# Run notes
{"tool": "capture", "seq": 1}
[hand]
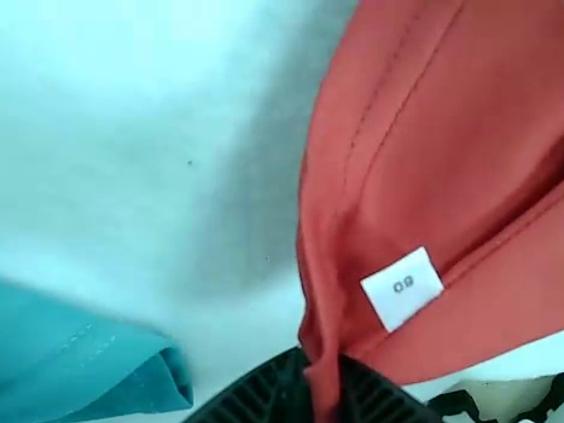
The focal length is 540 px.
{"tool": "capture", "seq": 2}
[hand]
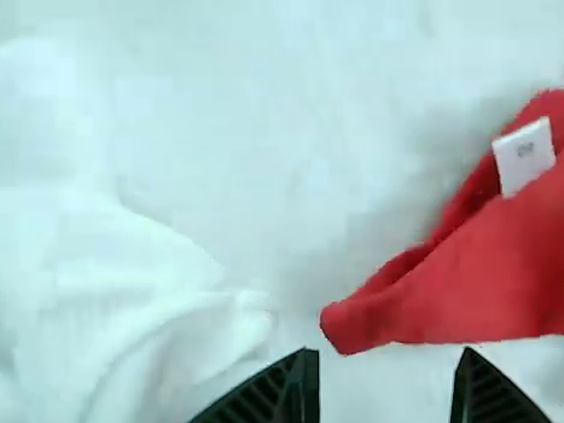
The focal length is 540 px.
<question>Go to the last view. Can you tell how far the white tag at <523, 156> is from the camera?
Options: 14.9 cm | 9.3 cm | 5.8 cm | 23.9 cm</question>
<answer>14.9 cm</answer>
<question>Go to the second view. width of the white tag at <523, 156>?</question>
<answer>1.6 cm</answer>
